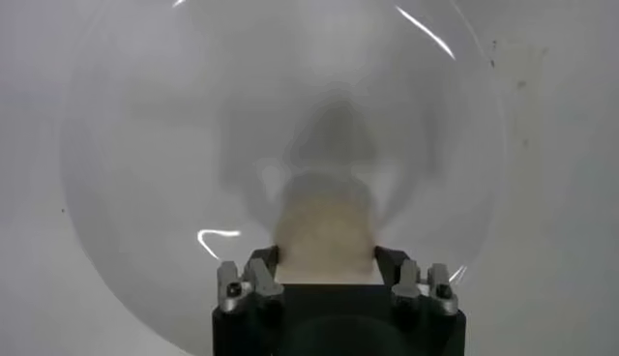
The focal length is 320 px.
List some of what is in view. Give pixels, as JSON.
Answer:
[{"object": "bun", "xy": [324, 233]}]

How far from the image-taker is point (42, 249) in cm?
23.3

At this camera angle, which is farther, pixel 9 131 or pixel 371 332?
pixel 9 131

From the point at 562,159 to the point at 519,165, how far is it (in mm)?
39

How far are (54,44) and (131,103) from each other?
0.069 metres

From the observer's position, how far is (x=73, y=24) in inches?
8.86

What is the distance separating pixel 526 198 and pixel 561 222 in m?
0.040

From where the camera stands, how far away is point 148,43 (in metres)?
0.218

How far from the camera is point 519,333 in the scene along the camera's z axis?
0.273 m

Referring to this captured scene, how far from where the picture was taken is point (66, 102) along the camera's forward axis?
226mm

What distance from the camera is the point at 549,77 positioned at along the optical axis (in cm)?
25.6

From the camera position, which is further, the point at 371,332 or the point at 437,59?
the point at 437,59

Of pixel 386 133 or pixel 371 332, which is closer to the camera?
pixel 371 332

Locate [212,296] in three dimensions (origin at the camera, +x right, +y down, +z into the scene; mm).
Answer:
(-75, 87, 235)

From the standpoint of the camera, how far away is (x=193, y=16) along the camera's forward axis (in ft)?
0.722

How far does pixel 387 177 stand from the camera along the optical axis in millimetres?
247

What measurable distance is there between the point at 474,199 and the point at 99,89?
0.293 metres

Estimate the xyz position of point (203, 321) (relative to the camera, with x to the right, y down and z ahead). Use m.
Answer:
(-0.081, 0.105, 0.232)
